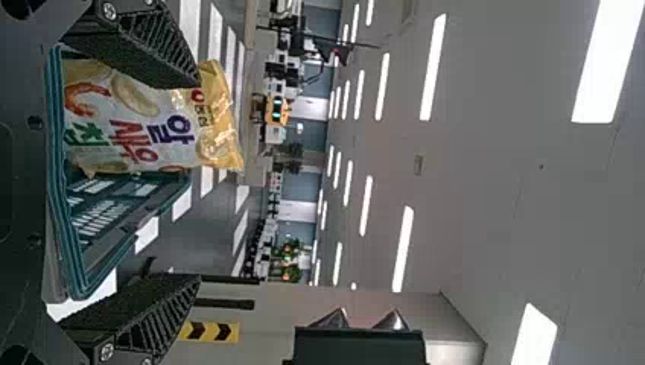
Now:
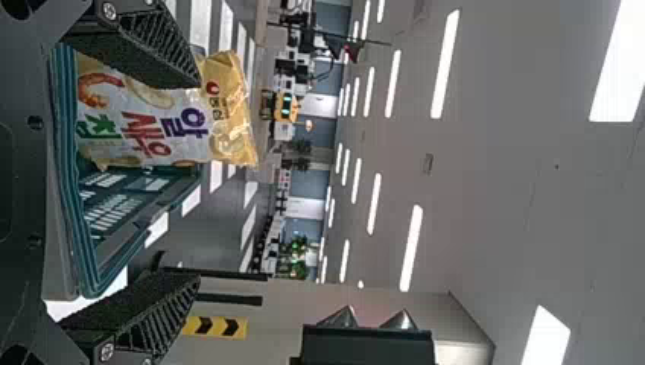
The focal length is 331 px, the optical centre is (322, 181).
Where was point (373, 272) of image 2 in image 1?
[366, 274]
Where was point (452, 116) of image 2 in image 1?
[441, 117]
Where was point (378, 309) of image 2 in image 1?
[370, 310]
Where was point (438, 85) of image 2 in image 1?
[427, 88]
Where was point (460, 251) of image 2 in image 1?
[450, 251]
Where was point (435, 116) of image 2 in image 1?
[424, 118]
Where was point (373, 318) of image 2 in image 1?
[366, 319]
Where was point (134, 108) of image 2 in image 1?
[121, 116]
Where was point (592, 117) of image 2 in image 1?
[574, 119]
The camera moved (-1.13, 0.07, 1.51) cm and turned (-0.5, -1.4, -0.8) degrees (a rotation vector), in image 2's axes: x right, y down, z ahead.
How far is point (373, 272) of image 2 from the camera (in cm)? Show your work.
Match in image 1: (366, 274)
Lens distortion: small
Without the rotation = (366, 274) rotated by (0.5, 1.4, 0.8) degrees = (373, 272)
Shift in x = 373 − 373 = 0 px, too small to triangulate
Depth ≈ 620.4 cm
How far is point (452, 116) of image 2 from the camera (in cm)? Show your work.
Match in image 1: (441, 117)
Lens distortion: small
Without the rotation = (441, 117) rotated by (0.5, 1.4, 0.8) degrees = (451, 115)
Shift in x = 451 − 452 = -1 px, too small to triangulate
Depth ≈ 367.5 cm
